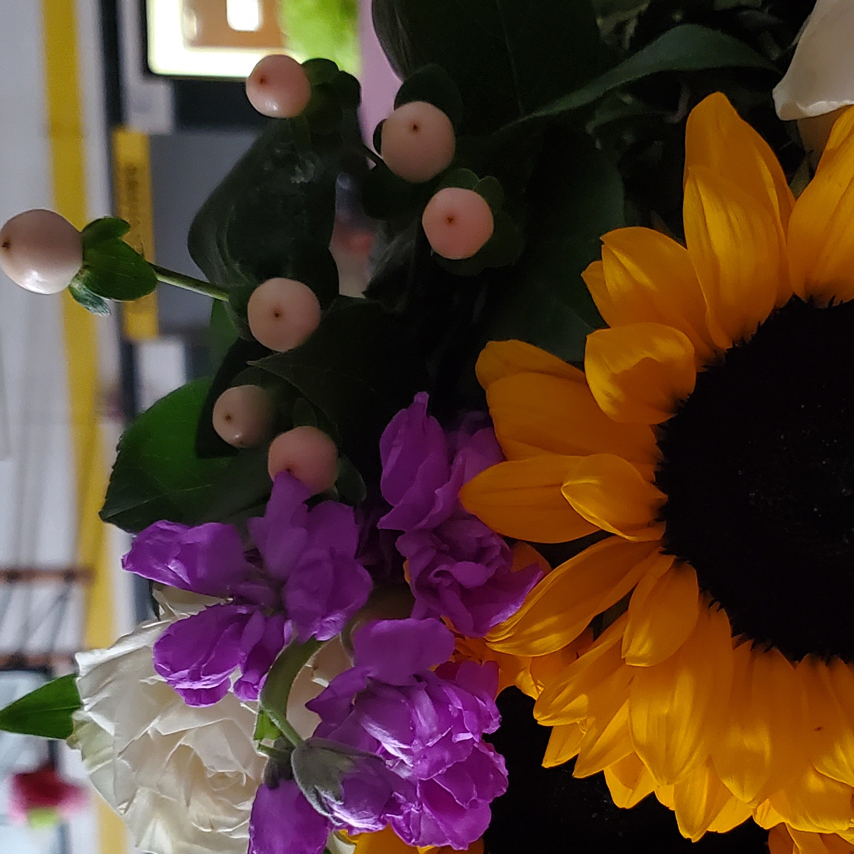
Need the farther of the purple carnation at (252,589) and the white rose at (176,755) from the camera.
the white rose
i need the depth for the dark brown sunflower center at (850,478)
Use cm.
around 27.8 cm
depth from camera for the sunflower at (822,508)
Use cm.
around 28.0 cm
